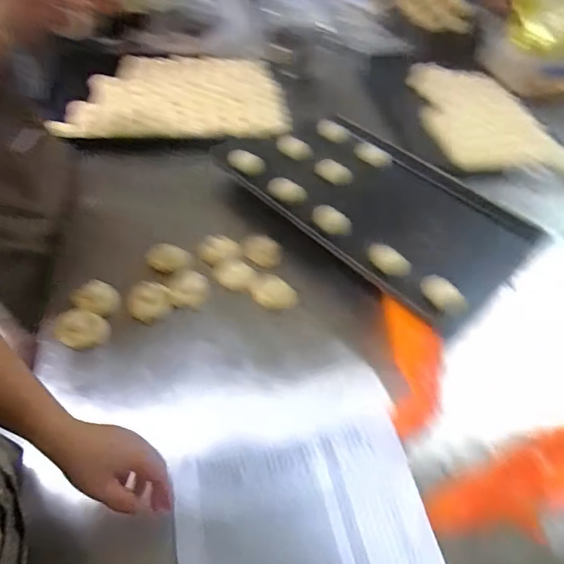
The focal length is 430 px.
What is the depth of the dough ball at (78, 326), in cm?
64.9
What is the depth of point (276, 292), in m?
0.725
